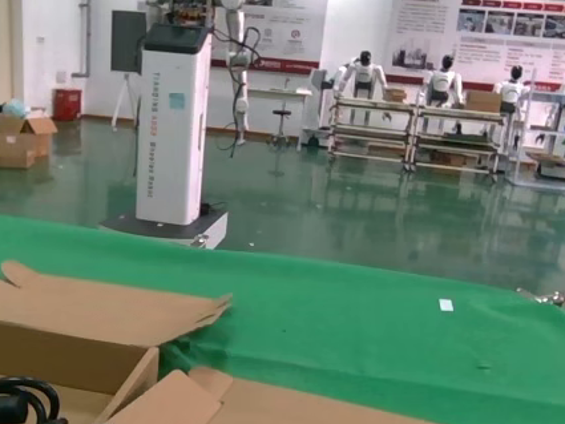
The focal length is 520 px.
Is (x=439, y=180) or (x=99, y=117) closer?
(x=439, y=180)

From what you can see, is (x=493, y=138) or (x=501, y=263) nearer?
(x=501, y=263)

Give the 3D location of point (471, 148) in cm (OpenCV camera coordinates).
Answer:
(202.7, -68.4, 572.0)

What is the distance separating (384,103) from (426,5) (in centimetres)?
132.3

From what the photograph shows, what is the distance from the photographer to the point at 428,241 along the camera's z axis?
141.49 inches

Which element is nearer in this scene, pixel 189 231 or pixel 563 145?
pixel 189 231

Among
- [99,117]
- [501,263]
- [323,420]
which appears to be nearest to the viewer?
[323,420]

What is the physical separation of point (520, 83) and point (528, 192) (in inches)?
53.80

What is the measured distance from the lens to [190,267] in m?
0.755

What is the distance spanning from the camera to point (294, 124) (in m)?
6.564

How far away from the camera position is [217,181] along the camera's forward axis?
4693 millimetres

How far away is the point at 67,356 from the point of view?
450mm

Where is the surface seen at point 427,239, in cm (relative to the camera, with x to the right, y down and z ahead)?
(99.1, 19.4, 362.4)

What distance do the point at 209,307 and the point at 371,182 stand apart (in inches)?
182.31

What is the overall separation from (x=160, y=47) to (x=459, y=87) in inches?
164.26

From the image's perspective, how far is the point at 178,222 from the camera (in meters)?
2.593

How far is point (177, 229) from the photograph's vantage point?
253.1 centimetres

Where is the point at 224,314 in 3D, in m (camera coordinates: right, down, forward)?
(-0.070, 0.122, 0.613)

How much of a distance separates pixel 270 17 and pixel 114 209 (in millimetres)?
3681

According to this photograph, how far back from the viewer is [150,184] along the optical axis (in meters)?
2.560

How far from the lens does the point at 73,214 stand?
11.687 feet

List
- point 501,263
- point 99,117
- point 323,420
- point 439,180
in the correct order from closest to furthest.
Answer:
point 323,420
point 501,263
point 439,180
point 99,117

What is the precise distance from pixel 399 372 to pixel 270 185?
13.766 feet
